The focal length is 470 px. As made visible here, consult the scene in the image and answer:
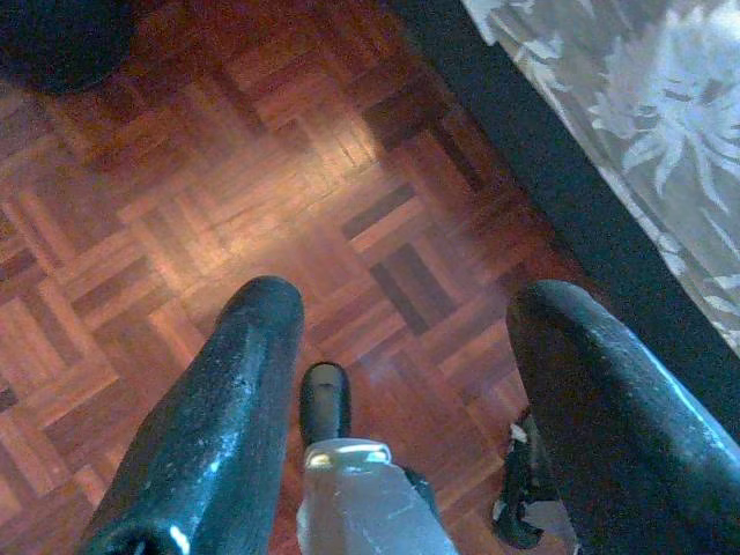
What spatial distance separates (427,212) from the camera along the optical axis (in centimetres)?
70.6

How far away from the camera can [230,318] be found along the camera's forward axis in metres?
0.079

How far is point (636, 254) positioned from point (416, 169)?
1.069 ft

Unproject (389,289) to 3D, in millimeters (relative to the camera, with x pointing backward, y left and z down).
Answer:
(-694, -19, 19)

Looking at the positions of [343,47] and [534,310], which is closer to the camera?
[534,310]

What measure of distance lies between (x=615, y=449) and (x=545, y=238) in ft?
2.277

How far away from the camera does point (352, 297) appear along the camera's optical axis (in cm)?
68.9

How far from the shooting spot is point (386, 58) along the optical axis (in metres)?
0.716

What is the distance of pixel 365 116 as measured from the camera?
27.88 inches

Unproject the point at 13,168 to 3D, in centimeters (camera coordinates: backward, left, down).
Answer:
(-66.6, 52.6, -15.7)

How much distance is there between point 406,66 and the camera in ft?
2.353

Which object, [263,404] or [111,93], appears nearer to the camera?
[263,404]

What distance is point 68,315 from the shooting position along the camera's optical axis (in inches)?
25.81

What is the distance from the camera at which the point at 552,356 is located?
0.085 metres

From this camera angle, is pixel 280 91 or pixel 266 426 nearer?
pixel 266 426

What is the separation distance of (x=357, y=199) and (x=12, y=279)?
0.507 m

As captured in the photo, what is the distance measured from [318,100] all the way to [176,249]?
307 mm

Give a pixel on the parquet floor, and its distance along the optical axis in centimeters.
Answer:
[208,219], 67.9 centimeters
